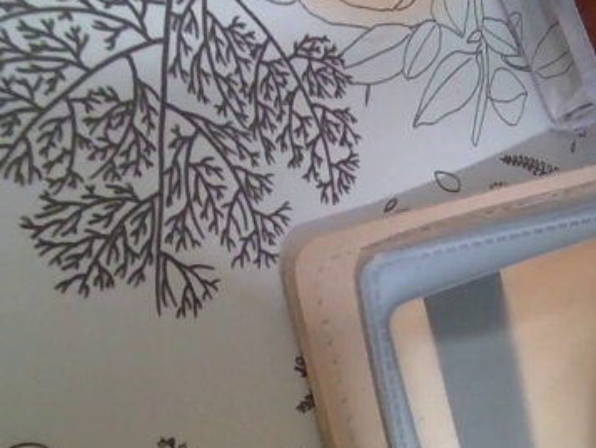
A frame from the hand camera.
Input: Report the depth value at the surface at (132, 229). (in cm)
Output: 8.1 centimetres.
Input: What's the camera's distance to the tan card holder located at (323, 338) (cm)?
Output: 9.2 centimetres.
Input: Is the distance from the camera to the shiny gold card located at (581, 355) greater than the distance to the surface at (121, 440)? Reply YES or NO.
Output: YES.
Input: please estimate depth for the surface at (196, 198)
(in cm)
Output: 8.5 centimetres.
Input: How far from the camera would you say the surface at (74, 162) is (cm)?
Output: 7.8 centimetres.
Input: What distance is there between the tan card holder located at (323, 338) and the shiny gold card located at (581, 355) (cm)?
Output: 4.2 centimetres.
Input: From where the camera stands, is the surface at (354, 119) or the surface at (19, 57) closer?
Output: The surface at (19, 57).
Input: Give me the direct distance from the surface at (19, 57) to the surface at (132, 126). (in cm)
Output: 1.4 centimetres.
